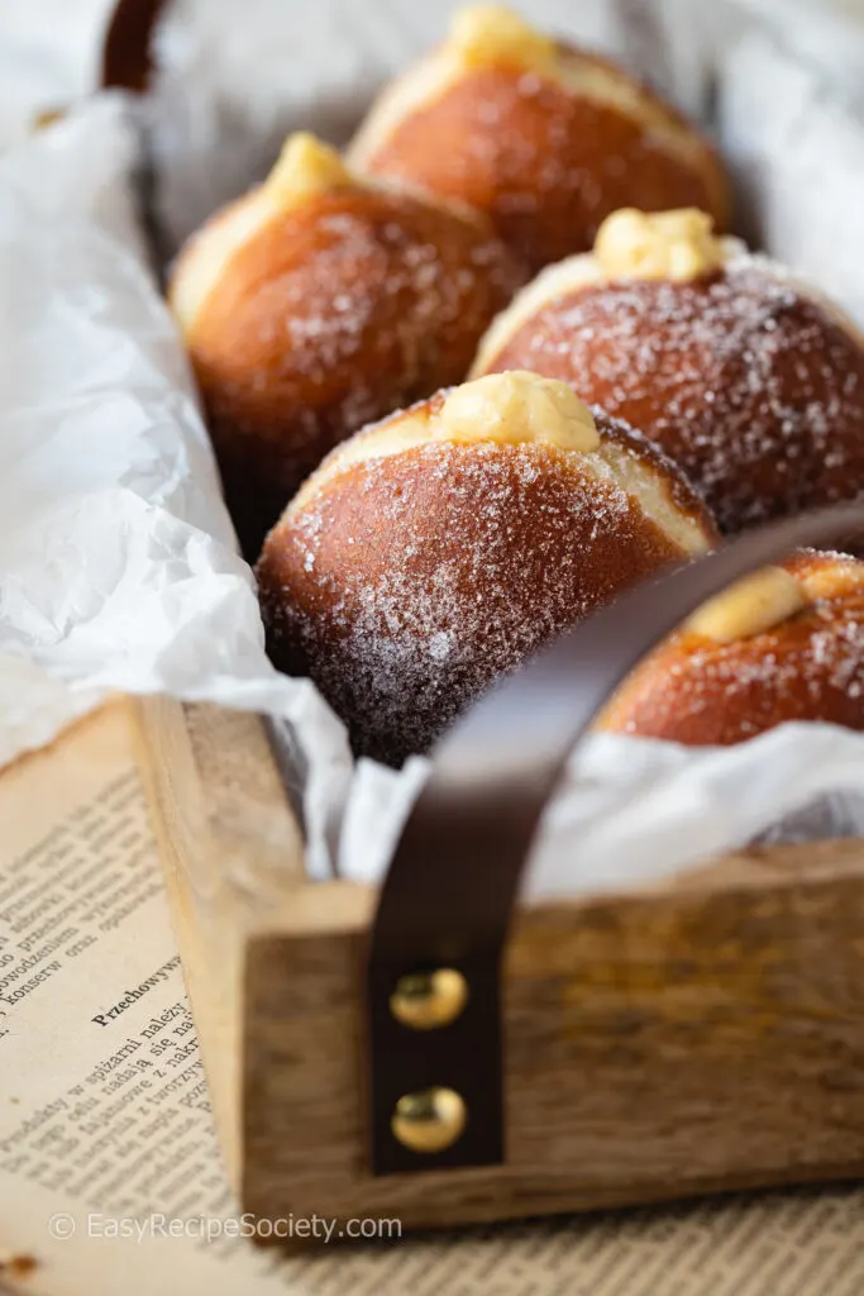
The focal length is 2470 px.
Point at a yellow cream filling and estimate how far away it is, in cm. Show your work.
Location: (749, 606)
Opposite edges: (688, 632), (802, 586)
Size in the image = √((802 - 688)² + (632 - 586)²) = 123 px
True size ≈ 2.1 cm
Distance = focal length × true size / size in the image = 2470 × 2.1 / 123 = 42.2 cm
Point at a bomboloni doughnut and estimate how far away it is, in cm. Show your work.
Location: (463, 548)
Opposite edges: (272, 657), (645, 443)
Size in the image = √((645 - 272)² + (657 - 443)²) = 430 px
True size ≈ 7.8 cm
Distance = focal length × true size / size in the image = 2470 × 7.8 / 430 = 44.8 cm
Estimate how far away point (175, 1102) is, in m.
0.44
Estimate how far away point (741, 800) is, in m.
0.39
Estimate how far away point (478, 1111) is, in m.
0.38
